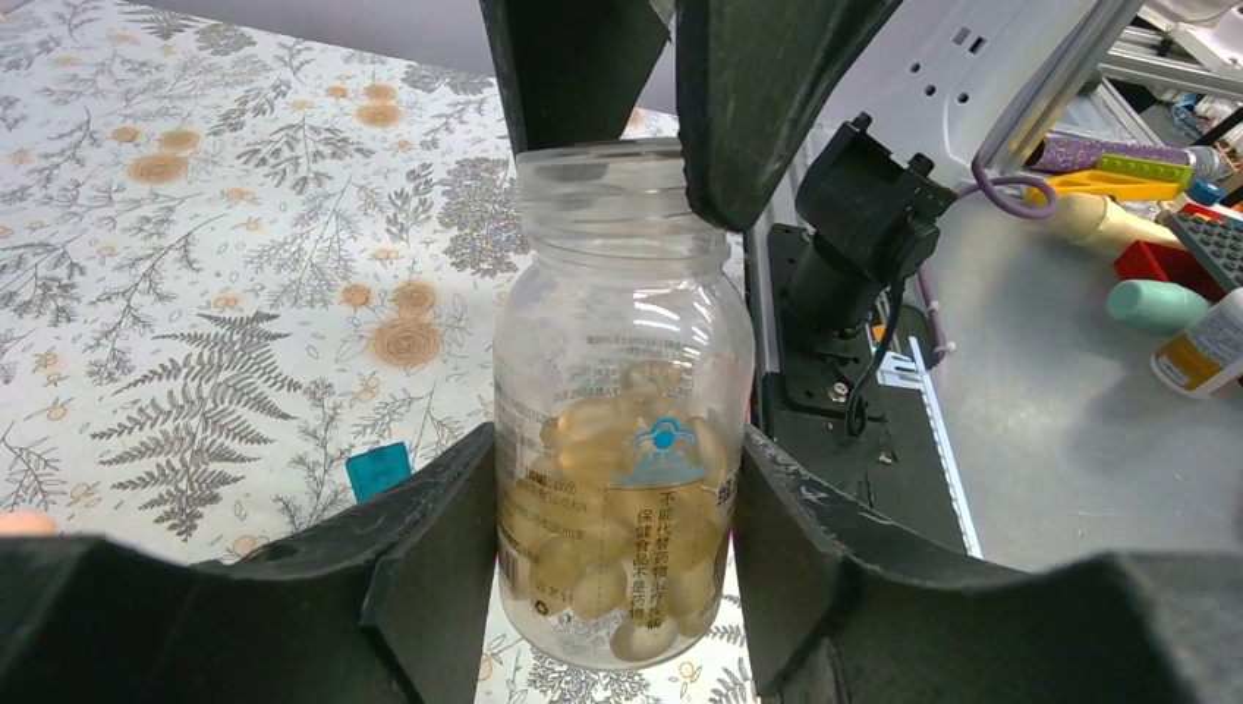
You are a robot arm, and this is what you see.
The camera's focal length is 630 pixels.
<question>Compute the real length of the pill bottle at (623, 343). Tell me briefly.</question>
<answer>Maybe 97 millimetres.</answer>
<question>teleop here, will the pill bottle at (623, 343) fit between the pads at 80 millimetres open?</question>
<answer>yes</answer>
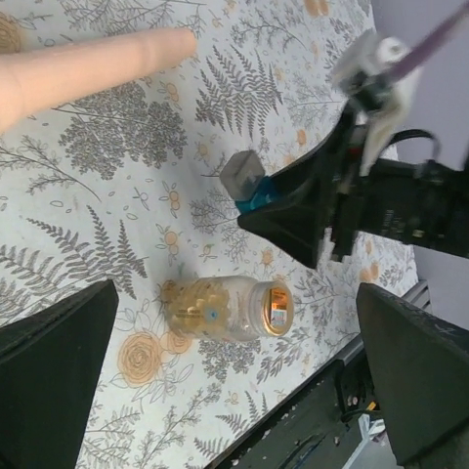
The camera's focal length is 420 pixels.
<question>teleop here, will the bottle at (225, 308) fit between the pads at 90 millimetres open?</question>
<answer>yes</answer>
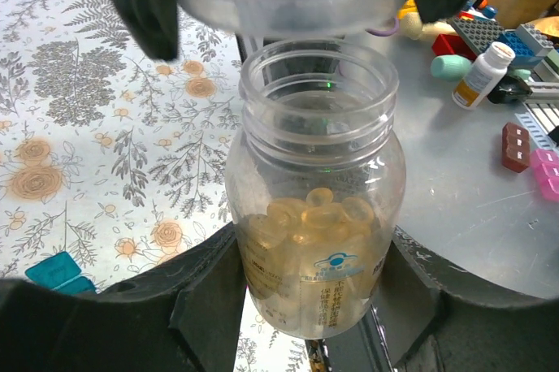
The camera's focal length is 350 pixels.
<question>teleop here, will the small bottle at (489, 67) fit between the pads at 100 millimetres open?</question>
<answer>yes</answer>
